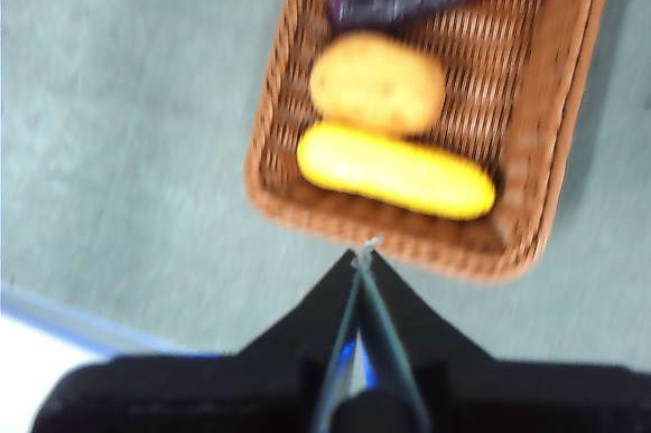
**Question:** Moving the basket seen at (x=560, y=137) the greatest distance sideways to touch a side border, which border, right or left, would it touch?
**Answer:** left

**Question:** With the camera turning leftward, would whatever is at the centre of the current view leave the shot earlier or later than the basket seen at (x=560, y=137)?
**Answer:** later

